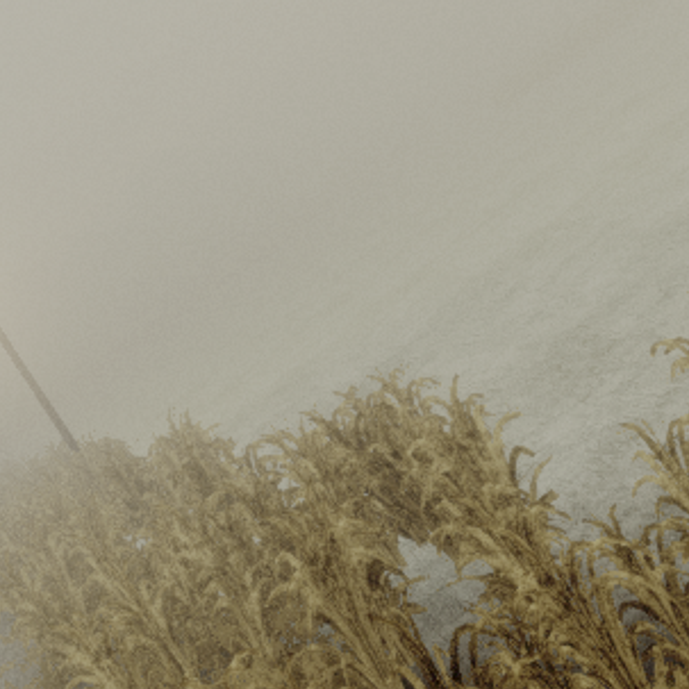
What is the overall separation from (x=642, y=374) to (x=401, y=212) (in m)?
33.9

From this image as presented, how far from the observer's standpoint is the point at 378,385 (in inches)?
594

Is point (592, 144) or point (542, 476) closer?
point (542, 476)

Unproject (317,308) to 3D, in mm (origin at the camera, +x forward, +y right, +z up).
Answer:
(30824, -1376, 1439)

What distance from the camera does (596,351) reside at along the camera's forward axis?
1085 centimetres

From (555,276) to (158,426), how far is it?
17.9 metres

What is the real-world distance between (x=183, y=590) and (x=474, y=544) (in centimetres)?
428

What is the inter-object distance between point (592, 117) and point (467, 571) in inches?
1096

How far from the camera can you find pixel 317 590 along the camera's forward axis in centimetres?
583

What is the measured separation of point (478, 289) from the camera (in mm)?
17290

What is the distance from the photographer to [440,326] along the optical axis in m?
16.4

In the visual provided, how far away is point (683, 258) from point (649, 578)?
329 inches

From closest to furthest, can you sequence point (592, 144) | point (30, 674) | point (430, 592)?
point (430, 592) → point (30, 674) → point (592, 144)

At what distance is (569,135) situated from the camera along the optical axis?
31153 mm

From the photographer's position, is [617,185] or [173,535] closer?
[173,535]

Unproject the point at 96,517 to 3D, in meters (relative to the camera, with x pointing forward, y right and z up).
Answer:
(11.82, -4.29, -2.99)

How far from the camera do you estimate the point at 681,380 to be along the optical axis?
29.2ft

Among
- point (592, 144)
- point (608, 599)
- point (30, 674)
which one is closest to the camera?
point (608, 599)

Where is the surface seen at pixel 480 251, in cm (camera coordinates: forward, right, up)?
(2106, 348, 246)

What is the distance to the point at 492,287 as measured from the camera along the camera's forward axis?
16.8 meters

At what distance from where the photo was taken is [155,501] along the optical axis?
12232 mm

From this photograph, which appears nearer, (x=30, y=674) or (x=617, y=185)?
(x=30, y=674)
